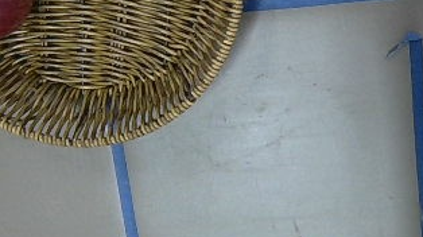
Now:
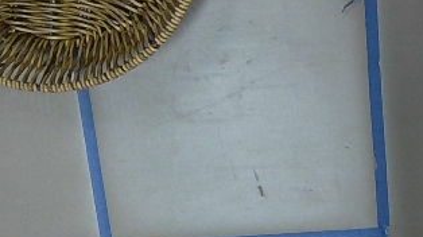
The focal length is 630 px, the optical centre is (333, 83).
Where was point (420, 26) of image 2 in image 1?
out of view
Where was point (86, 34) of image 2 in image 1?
[119, 83]
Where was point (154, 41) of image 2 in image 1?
[190, 94]
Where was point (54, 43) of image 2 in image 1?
[86, 93]
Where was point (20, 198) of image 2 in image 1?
out of view
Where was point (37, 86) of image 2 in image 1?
[69, 141]
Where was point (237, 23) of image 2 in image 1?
[276, 70]
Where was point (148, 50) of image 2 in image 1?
[185, 104]
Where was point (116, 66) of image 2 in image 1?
[151, 120]
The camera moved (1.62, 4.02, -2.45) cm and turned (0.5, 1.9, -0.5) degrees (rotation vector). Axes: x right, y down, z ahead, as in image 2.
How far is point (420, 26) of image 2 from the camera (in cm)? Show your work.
In image 1: out of view, so can't triangulate
Depth by eye ≈ 48.2 cm
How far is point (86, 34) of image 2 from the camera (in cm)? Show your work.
In image 1: (119, 83)
Lens distortion: small
Without the rotation = (119, 83) rotated by (-0.5, -1.9, 0.5) degrees = (95, 87)
Disparity in y = 87 - 34 = 53 px
Pixels from centre = 87 - 83 = 4 px
Depth = (focal length × move down - pixels from centre × move ahead) / disparity = (630 × 4.02 - 4 × (-2.45)) / 53 = (2532.6 - (-9.8)) / 53 = 2542.4 / 53 = 48.0 cm
